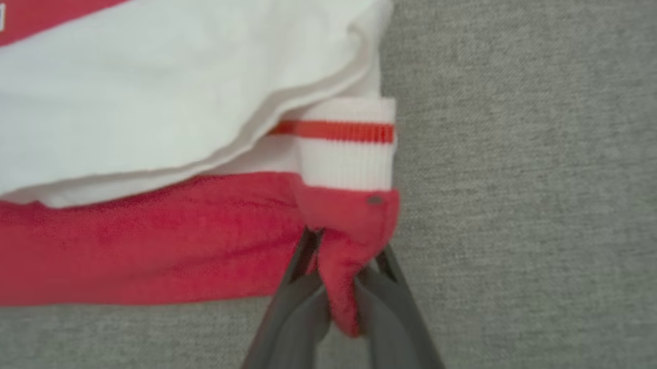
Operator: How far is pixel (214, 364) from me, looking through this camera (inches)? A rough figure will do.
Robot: Roughly 4 in.
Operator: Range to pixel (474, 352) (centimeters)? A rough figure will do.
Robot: Roughly 10 cm.
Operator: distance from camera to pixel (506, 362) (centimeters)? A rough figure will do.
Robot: Roughly 10 cm.
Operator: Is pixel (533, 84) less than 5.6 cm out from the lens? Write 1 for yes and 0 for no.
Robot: 0
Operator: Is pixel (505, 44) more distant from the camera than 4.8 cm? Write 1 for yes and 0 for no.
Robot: 1
